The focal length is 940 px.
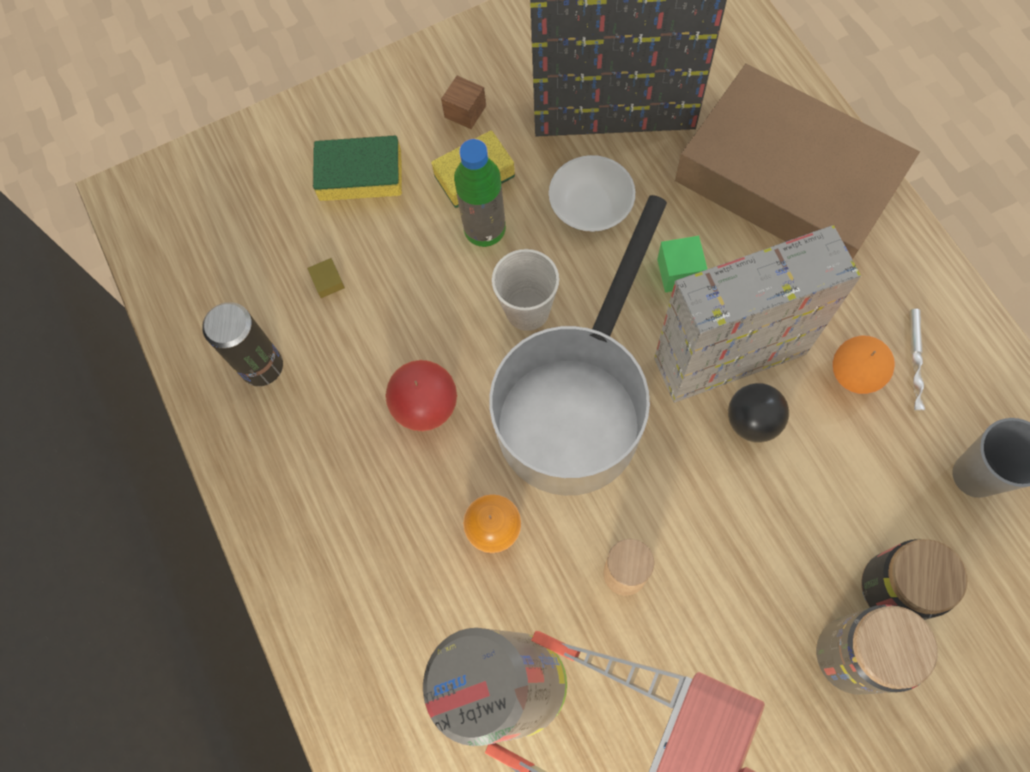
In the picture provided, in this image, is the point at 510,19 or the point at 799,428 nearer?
the point at 799,428

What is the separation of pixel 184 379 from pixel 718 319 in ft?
2.087

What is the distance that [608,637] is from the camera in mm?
1005

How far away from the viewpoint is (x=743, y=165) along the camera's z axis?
1.116 meters

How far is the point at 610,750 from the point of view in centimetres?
96.7

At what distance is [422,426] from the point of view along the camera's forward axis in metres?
1.044

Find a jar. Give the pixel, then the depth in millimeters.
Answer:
(916, 578), 916 millimeters

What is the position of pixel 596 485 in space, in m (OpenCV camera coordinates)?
(0.090, 0.110, 1.034)

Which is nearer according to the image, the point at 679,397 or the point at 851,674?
the point at 851,674

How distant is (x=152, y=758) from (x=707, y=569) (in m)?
0.580

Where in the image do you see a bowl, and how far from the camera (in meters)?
(591,193), 1.179 meters

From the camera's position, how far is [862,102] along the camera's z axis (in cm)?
205.3

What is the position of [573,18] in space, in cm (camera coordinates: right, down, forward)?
(6.3, -39.6, 100.8)

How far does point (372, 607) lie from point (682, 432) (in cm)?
39.9

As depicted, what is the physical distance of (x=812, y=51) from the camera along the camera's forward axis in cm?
210.3

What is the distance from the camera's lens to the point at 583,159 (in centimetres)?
117.0

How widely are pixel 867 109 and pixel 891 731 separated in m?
1.498

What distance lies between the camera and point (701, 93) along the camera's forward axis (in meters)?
1.136

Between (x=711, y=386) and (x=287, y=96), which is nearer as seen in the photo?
(x=711, y=386)
